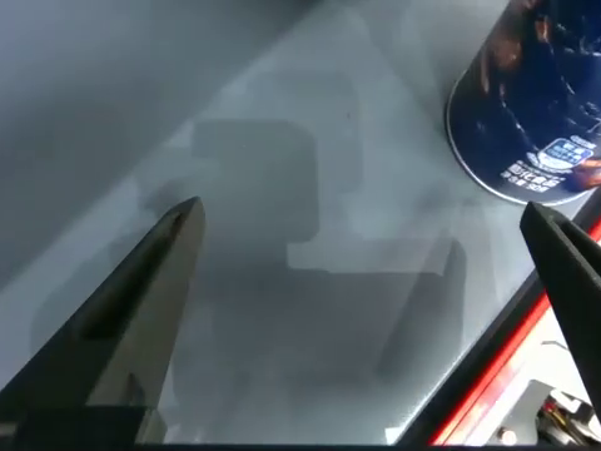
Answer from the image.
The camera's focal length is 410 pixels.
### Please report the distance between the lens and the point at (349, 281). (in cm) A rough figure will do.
About 15 cm

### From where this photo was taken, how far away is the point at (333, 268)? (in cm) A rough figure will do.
About 15 cm

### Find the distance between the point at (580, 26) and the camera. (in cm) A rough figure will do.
About 9 cm

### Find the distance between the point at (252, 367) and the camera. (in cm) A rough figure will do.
About 14 cm

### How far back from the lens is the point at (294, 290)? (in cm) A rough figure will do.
About 15 cm

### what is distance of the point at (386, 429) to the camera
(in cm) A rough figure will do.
About 14 cm

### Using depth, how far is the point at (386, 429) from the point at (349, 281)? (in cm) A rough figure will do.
About 5 cm

